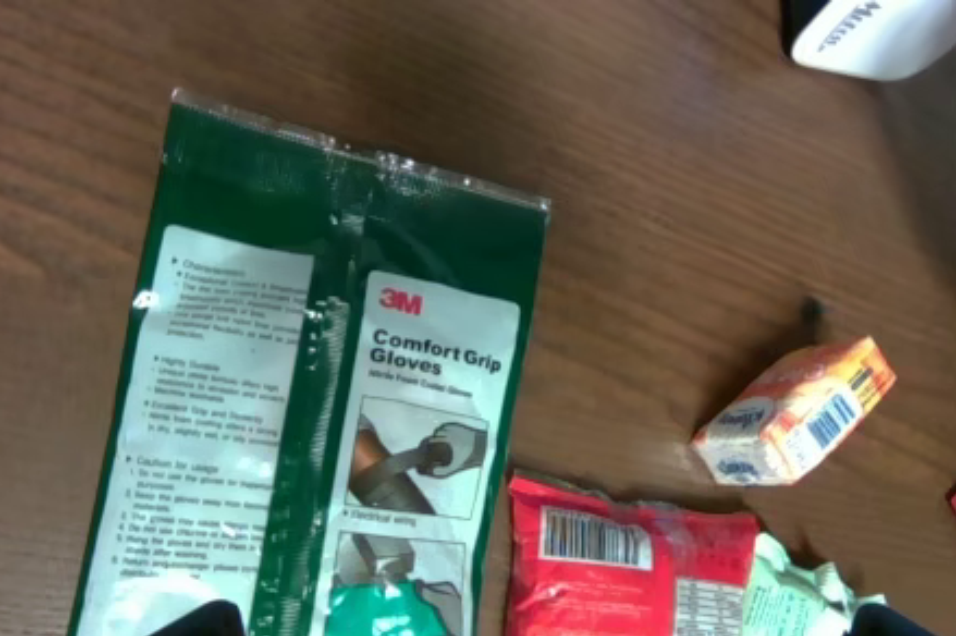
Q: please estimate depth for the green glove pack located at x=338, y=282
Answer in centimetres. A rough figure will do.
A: About 25 cm.
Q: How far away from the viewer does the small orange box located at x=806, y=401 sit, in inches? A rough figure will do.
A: About 11 in.
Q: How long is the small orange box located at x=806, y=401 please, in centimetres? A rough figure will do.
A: About 9 cm.
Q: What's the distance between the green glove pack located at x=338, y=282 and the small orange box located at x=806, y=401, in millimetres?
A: About 185 mm.
